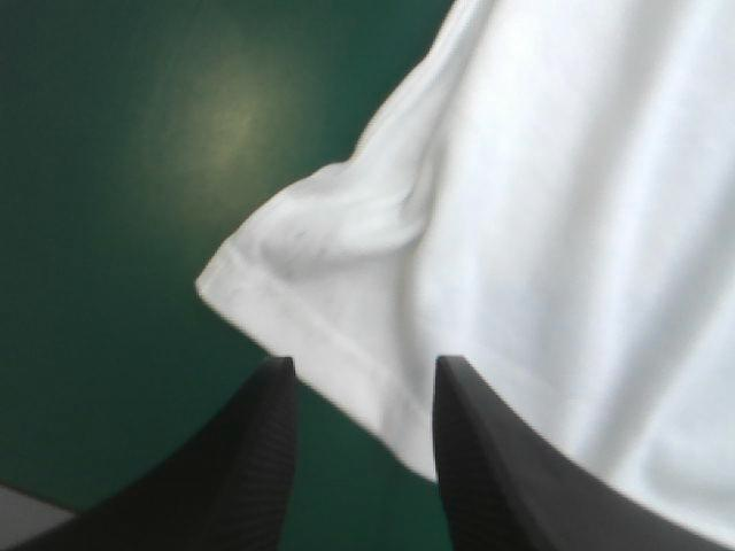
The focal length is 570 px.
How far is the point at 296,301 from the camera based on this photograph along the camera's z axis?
200 millimetres

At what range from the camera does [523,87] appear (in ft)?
0.568

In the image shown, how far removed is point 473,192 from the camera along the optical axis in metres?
0.180

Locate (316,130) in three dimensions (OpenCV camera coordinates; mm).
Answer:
(-16, -39, 191)

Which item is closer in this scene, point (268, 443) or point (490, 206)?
point (268, 443)

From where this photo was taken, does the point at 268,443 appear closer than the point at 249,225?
Yes

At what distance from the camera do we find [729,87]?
0.165 meters

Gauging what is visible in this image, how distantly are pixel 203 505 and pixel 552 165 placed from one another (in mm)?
146

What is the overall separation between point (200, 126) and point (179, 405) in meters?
0.105

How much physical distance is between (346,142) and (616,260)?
94 mm

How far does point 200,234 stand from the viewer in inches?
8.03

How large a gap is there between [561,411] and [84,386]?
0.177 metres

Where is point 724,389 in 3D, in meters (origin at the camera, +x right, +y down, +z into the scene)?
(0.116, 0.046, 0.184)

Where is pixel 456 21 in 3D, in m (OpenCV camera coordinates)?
(0.028, -0.068, 0.170)

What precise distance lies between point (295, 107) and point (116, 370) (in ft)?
0.400

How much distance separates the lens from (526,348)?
0.189m

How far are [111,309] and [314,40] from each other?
0.405 ft

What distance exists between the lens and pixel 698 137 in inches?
6.64

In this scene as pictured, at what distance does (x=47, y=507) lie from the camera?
0.761 ft

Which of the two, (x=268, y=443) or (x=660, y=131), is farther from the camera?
(x=660, y=131)

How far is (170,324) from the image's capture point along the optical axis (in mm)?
212
